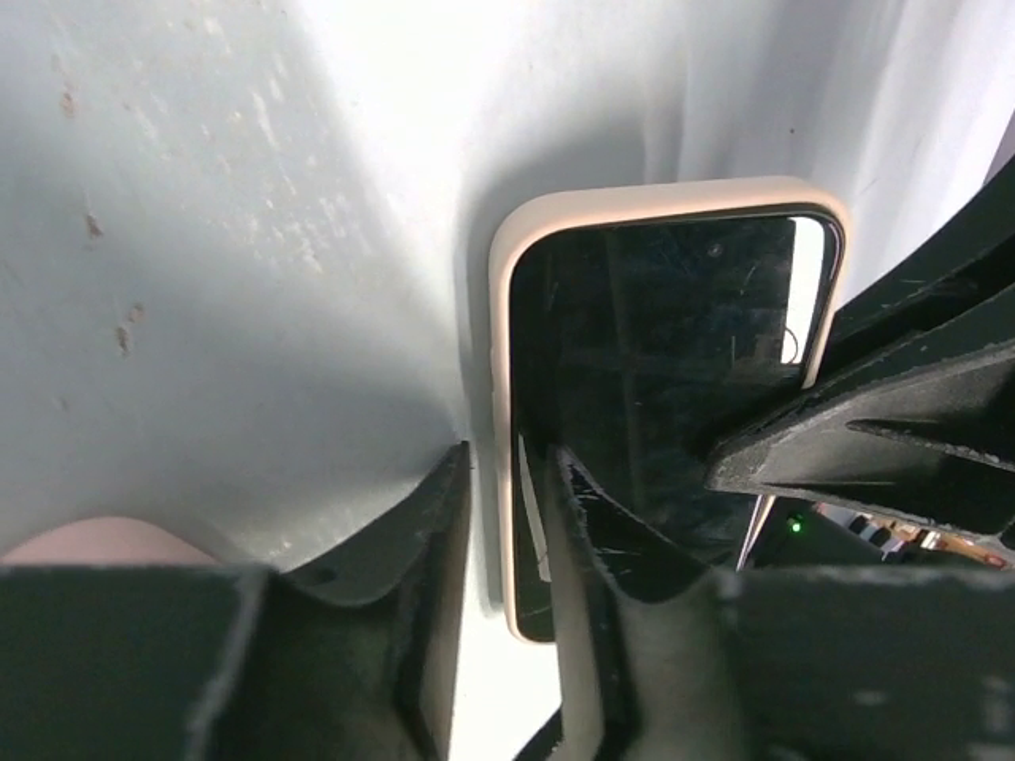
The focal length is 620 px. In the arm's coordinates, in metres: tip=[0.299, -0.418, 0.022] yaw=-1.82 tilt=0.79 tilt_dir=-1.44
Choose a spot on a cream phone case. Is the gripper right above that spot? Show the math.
Cream phone case: pixel (505, 317)
Spot straight below the gripper: (505, 458)
Error right in the picture ≈ -0.001 m
Error up in the picture ≈ 0.040 m
Picture right, in the arm's axes = (cos(yaw), sin(yaw)) = (cos(-1.82), sin(-1.82)) = (-0.247, -0.969)
Picture up, in the arm's axes = (-sin(yaw), cos(yaw)) = (0.969, -0.247)
Move = error right × picture right + error up × picture up = -0.001 × (-0.247, -0.969) + 0.040 × (0.969, -0.247) = (0.039, -0.009) m
New position = tip + move = (0.299, -0.418) + (0.039, -0.009) = (0.338, -0.427) m
Length of the move = √(0.039² + (-0.009)²) = 0.040 m
Lined up (within 0.02 m)? 0.040 ≥ 0.02, so no
